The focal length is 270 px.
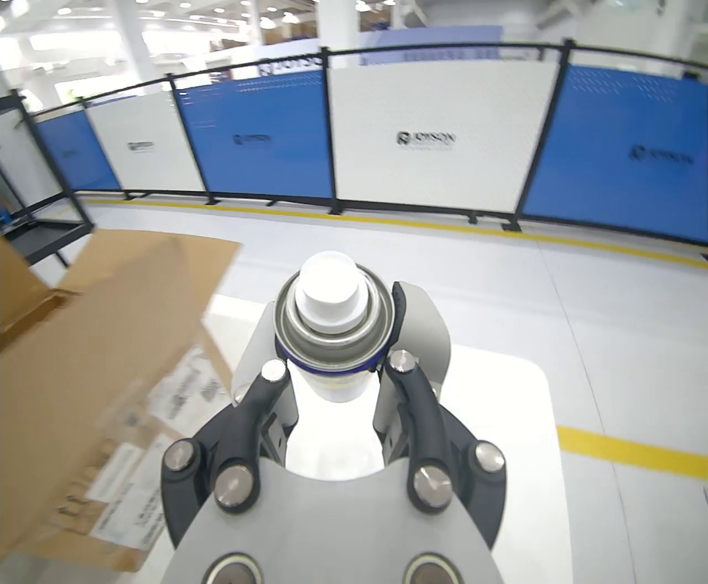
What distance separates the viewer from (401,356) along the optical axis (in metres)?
0.083

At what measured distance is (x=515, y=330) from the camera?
1282 mm

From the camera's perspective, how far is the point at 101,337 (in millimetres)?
197

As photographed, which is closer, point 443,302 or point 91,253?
point 91,253

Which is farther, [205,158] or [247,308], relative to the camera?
[205,158]

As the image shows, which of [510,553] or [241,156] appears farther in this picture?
[241,156]

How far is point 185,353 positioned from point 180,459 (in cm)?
25.0

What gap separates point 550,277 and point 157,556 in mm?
1958

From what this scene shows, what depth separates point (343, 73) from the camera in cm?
175.9

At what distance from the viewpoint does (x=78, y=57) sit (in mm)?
3104

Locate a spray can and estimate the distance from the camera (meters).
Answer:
[326,302], 0.077 meters

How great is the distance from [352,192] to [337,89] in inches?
30.10

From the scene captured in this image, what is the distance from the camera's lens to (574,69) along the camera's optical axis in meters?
1.366

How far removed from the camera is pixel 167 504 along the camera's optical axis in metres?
0.062

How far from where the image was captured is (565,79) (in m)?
1.410

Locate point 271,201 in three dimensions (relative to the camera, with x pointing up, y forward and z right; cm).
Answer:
(96.7, 267.7, -75.1)

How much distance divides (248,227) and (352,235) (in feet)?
3.092

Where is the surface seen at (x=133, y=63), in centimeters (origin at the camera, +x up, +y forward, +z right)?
(331.3, 335.4, -295.0)
